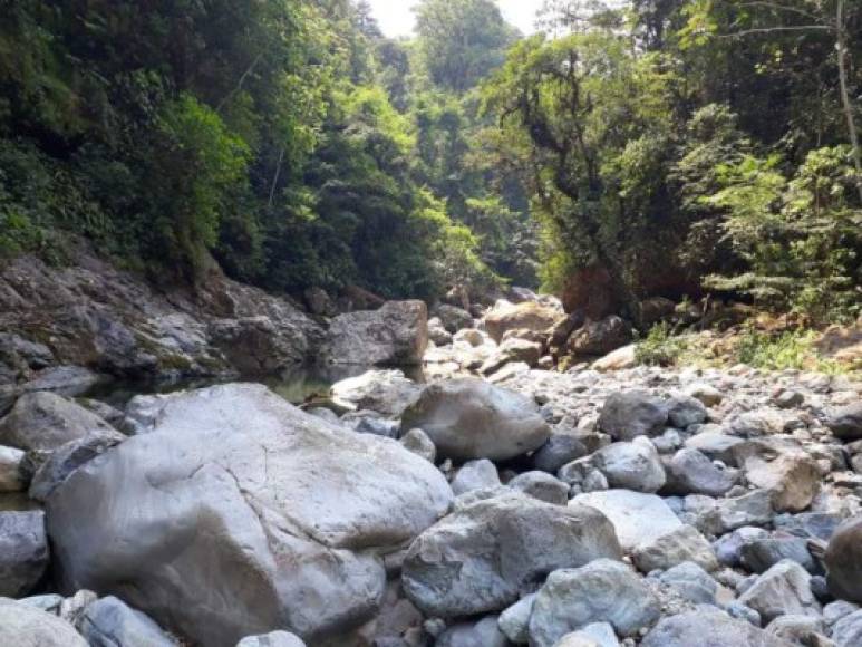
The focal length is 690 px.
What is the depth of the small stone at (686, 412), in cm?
558.6
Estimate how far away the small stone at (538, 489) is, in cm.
383.4
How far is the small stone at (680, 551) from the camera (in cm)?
298.4
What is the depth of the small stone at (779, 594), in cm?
256.6
